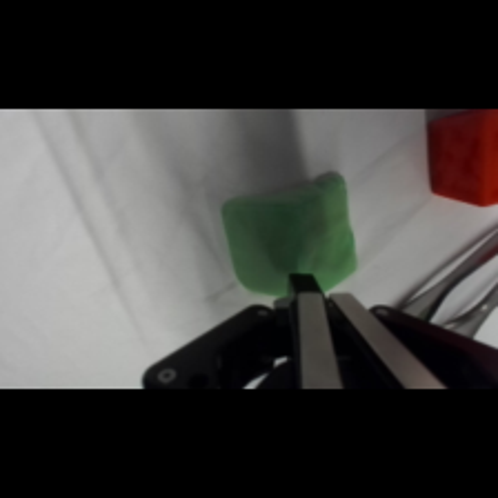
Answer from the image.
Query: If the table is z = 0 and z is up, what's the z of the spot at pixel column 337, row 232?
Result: It's 0.9 inches up.
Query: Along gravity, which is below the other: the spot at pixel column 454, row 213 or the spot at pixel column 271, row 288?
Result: It's the spot at pixel column 454, row 213.
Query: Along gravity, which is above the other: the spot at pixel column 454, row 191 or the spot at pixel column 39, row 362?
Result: It's the spot at pixel column 454, row 191.
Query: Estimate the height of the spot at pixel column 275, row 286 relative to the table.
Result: Its height is 1.5 inches.
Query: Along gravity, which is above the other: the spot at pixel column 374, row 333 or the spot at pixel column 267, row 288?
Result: It's the spot at pixel column 374, row 333.
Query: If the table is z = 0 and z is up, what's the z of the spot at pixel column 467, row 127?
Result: It's 1.4 inches up.
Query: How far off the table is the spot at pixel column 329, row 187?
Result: Its height is 0.7 inches.
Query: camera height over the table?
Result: The camera is at 8.4 inches.
